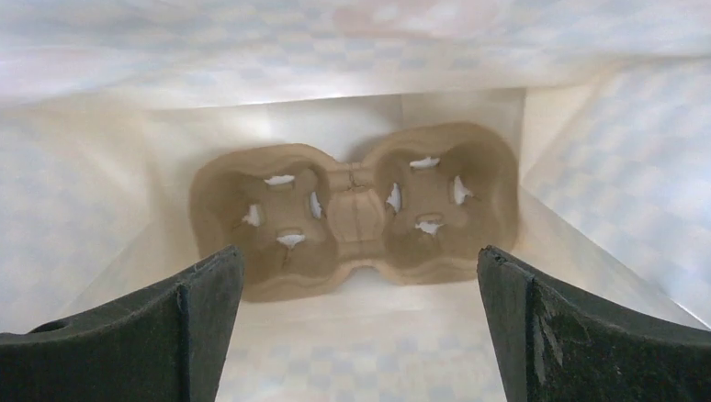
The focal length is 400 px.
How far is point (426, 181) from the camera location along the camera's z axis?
0.284 meters

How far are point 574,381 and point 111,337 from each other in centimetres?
9.1

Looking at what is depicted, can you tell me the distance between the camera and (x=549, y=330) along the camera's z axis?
91mm

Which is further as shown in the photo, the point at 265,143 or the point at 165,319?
the point at 265,143

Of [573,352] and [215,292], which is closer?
[573,352]

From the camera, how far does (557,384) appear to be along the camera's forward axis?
8.7 centimetres

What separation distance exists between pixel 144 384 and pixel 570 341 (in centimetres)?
8.9

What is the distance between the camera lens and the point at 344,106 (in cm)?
27.6

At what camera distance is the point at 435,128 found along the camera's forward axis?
26.3cm

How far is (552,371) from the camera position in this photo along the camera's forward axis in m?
0.089

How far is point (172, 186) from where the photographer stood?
0.975ft

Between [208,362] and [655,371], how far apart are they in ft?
0.353

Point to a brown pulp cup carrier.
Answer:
[354,210]

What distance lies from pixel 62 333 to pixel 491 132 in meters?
0.252

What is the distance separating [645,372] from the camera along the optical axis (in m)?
0.059

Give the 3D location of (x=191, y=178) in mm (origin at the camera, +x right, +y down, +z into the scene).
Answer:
(-119, -16, 293)

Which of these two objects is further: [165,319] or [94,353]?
[165,319]

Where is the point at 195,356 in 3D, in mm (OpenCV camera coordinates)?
(-43, 42, 106)
